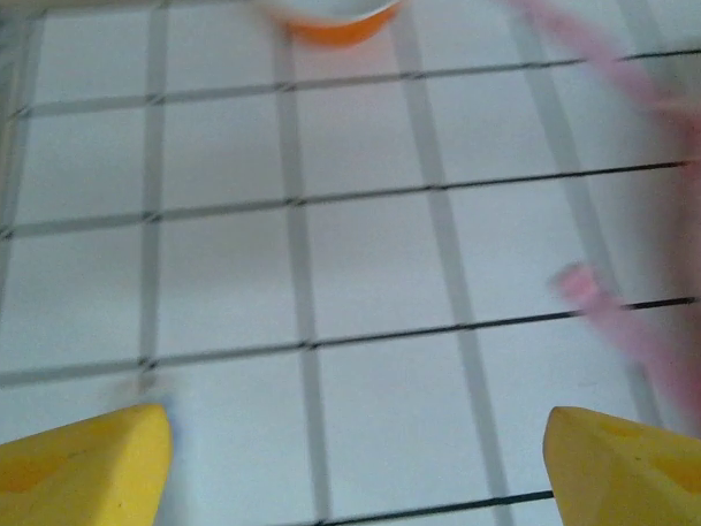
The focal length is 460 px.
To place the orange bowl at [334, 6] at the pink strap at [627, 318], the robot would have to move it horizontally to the right in the image.
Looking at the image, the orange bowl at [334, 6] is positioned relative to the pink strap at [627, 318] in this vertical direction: up.
